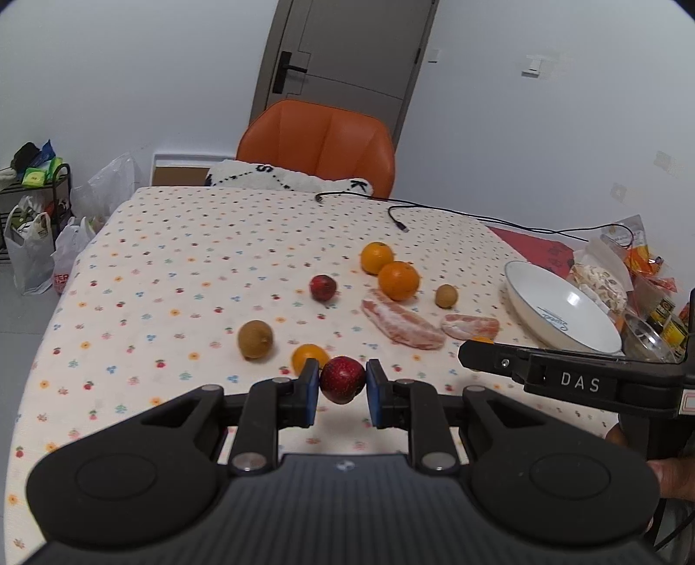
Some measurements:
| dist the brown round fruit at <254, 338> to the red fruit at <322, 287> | 0.10 meters |
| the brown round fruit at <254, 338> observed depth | 0.22 meters |
